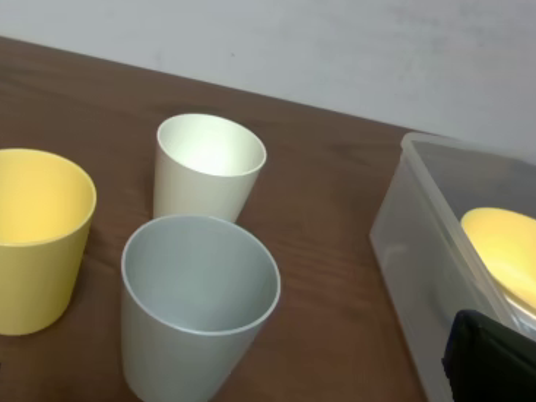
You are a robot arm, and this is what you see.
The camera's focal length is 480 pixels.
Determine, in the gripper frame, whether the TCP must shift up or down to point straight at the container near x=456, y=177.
down
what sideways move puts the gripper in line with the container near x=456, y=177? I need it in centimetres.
19.7 right
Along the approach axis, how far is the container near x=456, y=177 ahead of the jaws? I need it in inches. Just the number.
10.5
